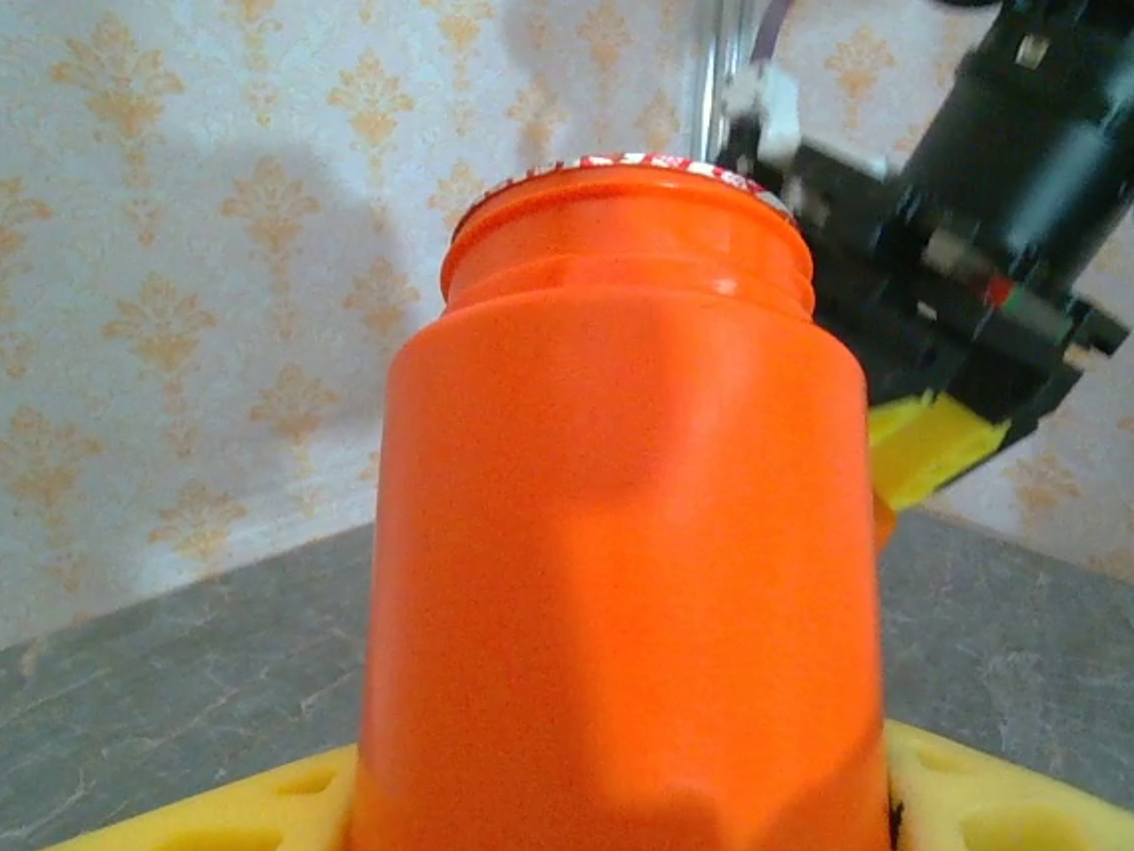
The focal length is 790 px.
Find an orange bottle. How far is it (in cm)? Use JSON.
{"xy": [622, 728], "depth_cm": 5.6}
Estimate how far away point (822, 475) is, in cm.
6.7
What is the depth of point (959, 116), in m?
0.201
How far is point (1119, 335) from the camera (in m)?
0.221
